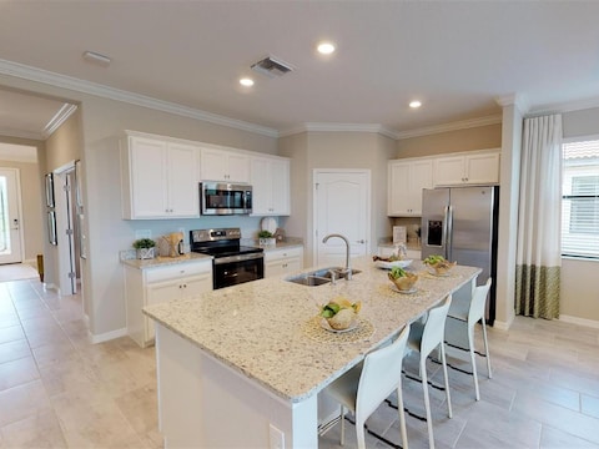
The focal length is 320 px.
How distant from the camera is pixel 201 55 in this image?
2.66 metres

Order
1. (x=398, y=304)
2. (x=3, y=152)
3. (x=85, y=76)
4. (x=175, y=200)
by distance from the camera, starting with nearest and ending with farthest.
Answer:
(x=398, y=304), (x=85, y=76), (x=175, y=200), (x=3, y=152)

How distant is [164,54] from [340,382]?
274cm

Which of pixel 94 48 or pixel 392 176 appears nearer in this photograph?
pixel 94 48

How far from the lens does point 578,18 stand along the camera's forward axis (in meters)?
1.89

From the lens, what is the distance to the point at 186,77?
10.3ft

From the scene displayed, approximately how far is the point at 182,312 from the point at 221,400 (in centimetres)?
56

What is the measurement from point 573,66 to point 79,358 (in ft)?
17.3

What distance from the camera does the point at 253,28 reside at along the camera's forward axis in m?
2.21

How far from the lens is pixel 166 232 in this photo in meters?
4.05

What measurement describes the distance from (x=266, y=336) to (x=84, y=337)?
10.6 feet

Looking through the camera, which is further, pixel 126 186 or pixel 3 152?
pixel 3 152

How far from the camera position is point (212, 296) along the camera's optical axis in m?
2.11

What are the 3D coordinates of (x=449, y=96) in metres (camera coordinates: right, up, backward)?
(1.69, 1.43, -3.38)

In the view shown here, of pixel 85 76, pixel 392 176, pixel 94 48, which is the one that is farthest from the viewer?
pixel 392 176

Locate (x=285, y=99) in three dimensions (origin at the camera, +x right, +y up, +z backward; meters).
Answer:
(-0.15, 1.43, -3.63)

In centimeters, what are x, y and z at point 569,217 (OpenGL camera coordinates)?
(340, 9, -365)

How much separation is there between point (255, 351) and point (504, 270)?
3.32m

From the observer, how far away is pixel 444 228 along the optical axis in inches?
149

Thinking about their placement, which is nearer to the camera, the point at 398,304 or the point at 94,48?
the point at 398,304

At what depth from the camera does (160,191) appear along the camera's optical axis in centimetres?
365

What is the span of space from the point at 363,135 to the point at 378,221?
132cm

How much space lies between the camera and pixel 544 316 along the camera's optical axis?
369 cm
